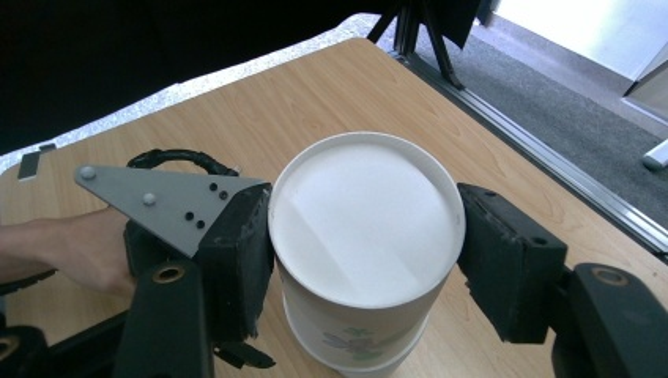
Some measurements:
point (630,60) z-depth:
141.3 cm
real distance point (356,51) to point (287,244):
58.3 cm
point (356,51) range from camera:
60.7 cm
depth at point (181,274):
6.6 cm
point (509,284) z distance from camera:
7.4 cm
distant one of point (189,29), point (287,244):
point (189,29)
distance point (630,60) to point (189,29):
174.8 cm
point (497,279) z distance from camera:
7.8 cm
